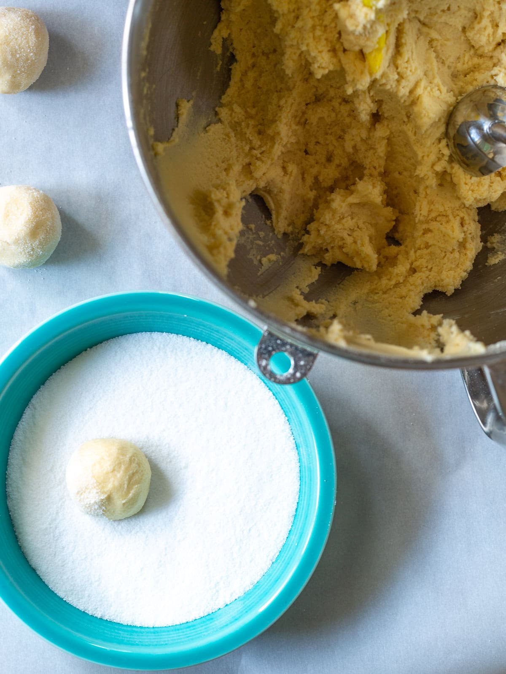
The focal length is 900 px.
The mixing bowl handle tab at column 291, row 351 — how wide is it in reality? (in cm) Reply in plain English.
That'd be about 2.0 cm.
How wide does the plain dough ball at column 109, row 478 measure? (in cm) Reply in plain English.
The plain dough ball at column 109, row 478: about 3.3 cm.
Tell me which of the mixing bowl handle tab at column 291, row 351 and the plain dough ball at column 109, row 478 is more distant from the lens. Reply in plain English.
The plain dough ball lies farther out.
